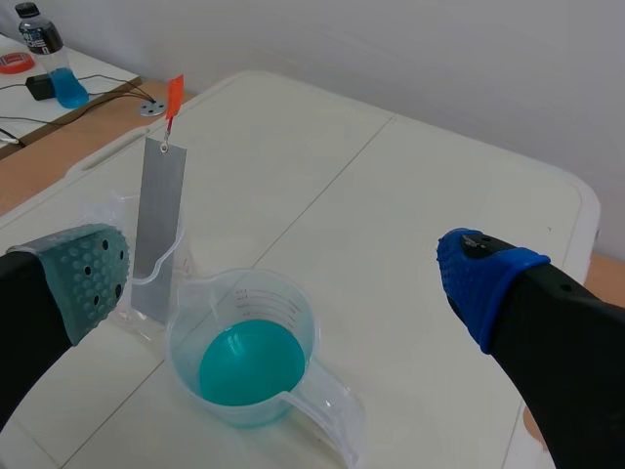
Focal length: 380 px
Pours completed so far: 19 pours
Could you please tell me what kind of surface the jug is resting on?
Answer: A pale white tabletop
Are the camera and the surface at (56, 213) more than 30 inches apart? Write 1 for yes and 0 for no.
Answer: 0
What's the range from the camera to the blue solution at (251, 362), in inches?
Answer: 11.6 inches
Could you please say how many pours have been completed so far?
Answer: 19 pours
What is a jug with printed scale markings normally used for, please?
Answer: Measuring and pouring liquids
7 inches — is the surface at (162, 341) closer than that to the camera? Write 1 for yes and 0 for no.
Answer: 0
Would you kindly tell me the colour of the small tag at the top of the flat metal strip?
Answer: The small tag is orange.
